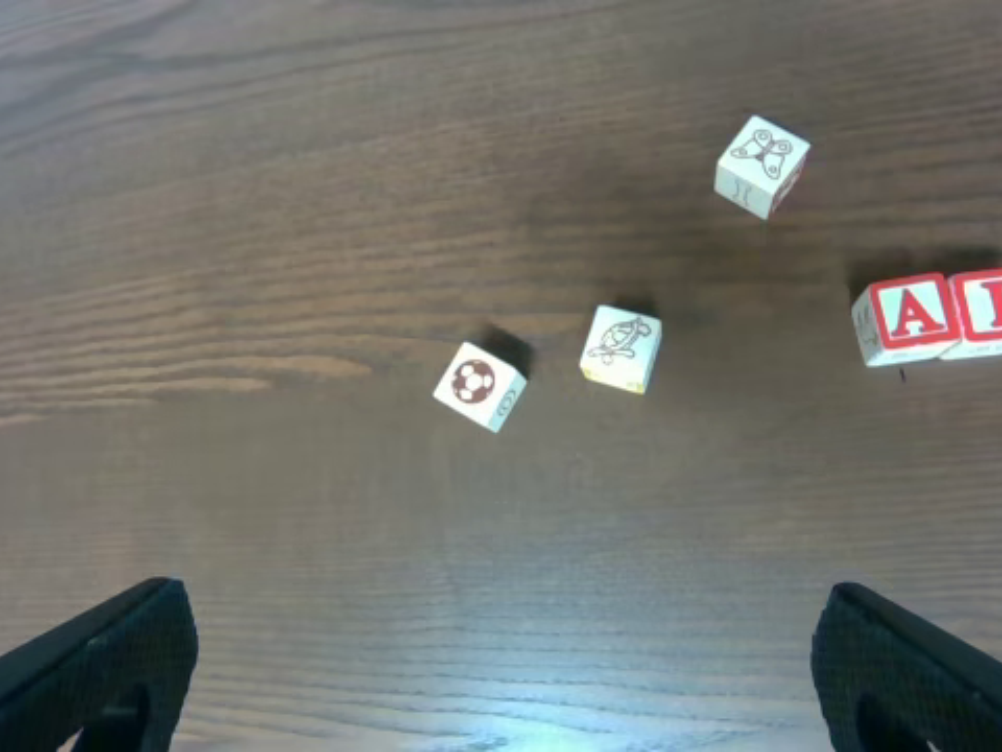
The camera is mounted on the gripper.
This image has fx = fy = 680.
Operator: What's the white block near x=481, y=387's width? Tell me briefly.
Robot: From the image, the width of the white block near x=481, y=387 is estimated at 3.4cm.
